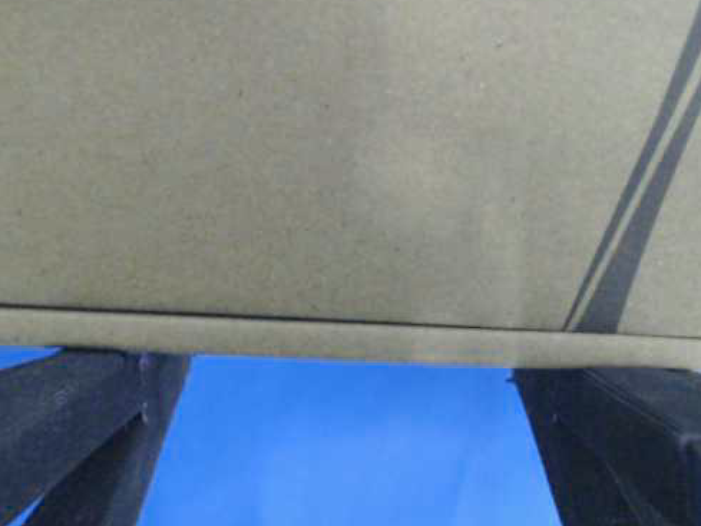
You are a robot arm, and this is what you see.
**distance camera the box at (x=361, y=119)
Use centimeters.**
The camera is 12.6 centimeters from the box at (x=361, y=119).

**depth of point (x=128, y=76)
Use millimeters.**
Maybe 126 millimeters.

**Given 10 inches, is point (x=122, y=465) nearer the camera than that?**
yes

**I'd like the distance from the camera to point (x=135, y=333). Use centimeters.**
Looks like 12.7 centimeters.

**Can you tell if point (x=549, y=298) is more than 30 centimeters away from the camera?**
no

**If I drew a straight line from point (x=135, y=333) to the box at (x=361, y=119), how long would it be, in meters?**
About 0.043 meters.

